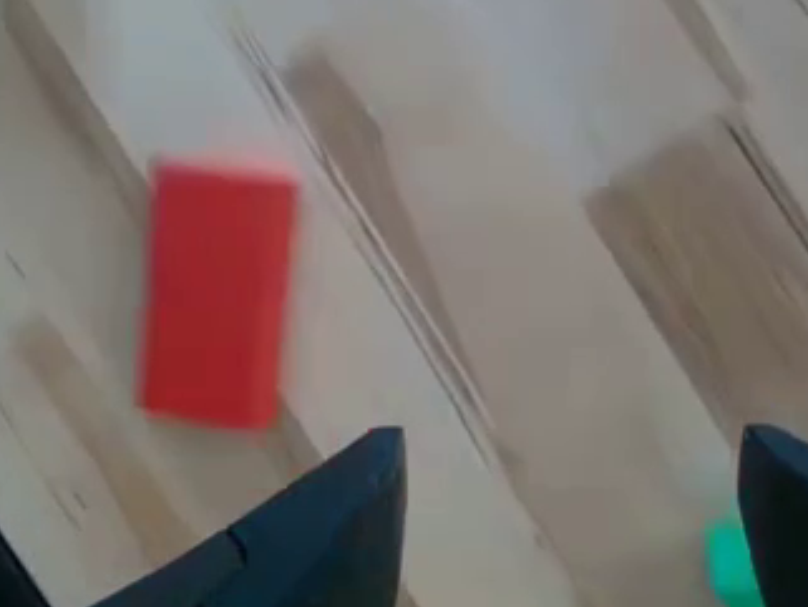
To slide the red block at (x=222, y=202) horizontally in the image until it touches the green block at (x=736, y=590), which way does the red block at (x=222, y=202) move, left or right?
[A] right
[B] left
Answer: A
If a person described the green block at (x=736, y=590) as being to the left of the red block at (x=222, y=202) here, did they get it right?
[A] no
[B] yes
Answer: A
